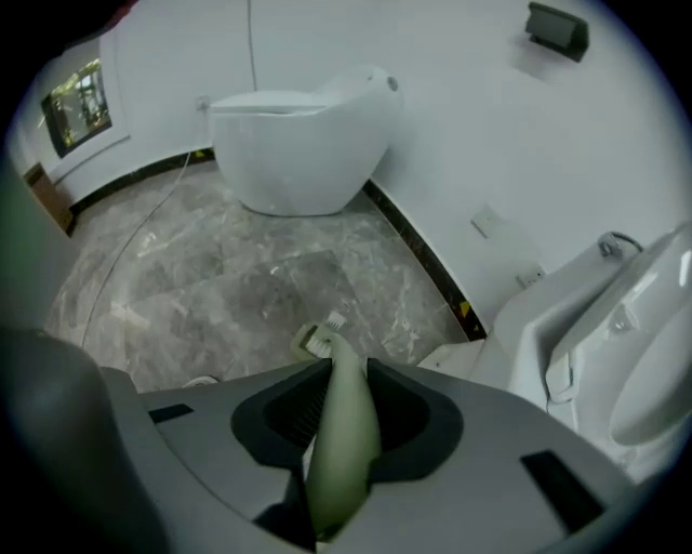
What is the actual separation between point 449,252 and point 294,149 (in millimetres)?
678

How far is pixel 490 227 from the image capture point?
44.3cm

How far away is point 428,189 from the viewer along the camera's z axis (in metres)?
0.60

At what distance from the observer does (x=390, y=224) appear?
0.84 meters

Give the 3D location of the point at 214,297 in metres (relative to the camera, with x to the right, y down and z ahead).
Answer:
(-0.418, 0.058, 0.418)

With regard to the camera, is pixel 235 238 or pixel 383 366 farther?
pixel 235 238

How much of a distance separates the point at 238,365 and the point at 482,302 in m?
0.84

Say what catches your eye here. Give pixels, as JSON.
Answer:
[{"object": "toilet brush", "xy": [344, 433]}]

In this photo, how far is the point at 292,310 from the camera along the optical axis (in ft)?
1.56

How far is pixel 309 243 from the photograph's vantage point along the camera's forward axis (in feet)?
2.04

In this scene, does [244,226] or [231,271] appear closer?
[231,271]

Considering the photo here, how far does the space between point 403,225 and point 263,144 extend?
67.6cm

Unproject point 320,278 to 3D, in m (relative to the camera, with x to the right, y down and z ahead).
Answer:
(-0.102, 0.001, 0.559)

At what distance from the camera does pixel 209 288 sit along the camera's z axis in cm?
42.4

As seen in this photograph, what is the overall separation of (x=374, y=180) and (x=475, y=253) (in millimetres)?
672

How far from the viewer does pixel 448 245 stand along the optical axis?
1.982 ft

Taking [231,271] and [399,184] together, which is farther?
[399,184]

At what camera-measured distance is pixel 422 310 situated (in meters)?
0.62
